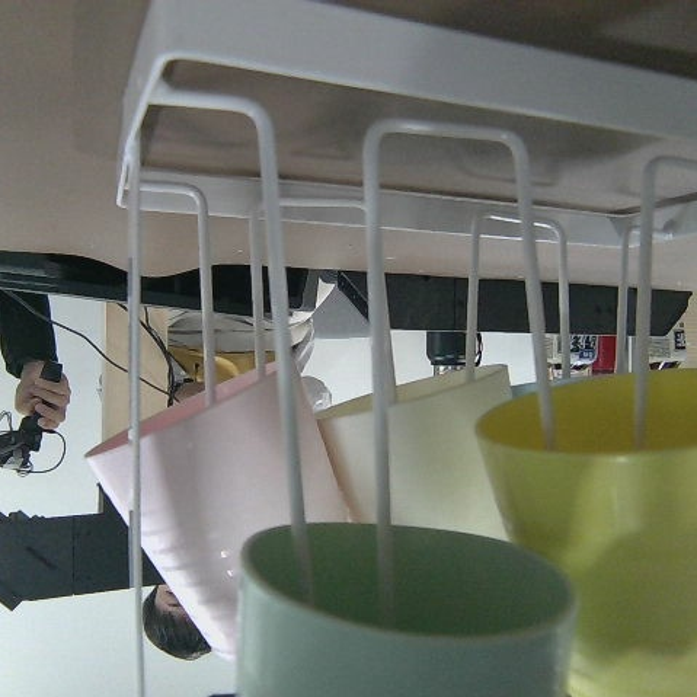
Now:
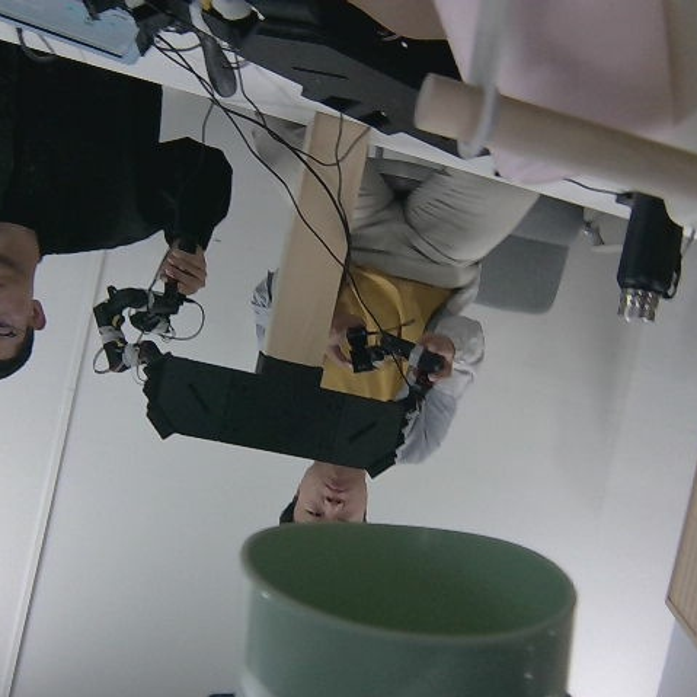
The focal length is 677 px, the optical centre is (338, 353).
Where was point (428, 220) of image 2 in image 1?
hidden
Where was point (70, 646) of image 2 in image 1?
out of view
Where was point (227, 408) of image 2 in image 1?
[75, 559]
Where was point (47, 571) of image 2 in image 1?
out of view
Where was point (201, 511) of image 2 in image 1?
[83, 611]
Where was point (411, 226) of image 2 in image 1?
hidden
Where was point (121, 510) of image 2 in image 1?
out of view
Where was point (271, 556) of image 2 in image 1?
on the gripper
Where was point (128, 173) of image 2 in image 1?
out of view
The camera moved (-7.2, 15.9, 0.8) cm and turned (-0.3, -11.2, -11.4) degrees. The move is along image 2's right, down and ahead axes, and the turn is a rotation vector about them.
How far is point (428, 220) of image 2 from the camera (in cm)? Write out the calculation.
In image 1: hidden, so can't triangulate
Depth ≈ 156.7 cm
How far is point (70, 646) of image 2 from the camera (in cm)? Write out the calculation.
In image 1: out of view, so can't triangulate
Depth ≈ 247.0 cm
